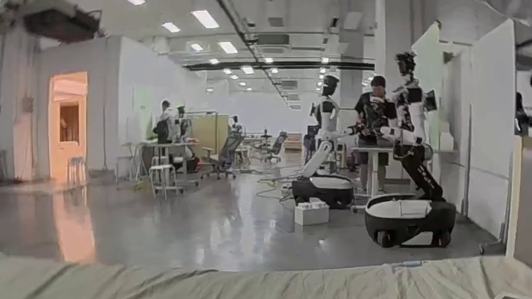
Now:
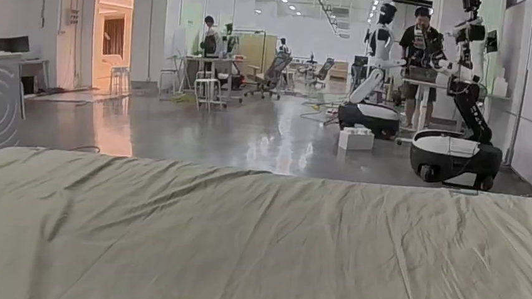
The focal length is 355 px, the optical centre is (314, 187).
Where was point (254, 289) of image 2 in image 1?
out of view
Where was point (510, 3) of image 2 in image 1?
[447, 57]
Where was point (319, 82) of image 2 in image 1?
[274, 156]
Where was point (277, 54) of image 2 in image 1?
[229, 134]
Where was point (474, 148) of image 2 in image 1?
[427, 207]
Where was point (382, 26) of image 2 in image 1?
[326, 97]
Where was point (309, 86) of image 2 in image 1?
[264, 161]
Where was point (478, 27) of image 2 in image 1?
[415, 90]
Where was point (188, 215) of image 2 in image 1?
out of view
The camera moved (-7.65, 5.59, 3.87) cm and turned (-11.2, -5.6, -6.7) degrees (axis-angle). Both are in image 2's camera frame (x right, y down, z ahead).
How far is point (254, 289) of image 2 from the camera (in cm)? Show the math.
In image 1: out of view, so can't triangulate
Depth ≈ 47.7 cm
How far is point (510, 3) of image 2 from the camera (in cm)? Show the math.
In image 1: (447, 57)
Lens distortion: too large to triangulate
Depth ≈ 341.2 cm
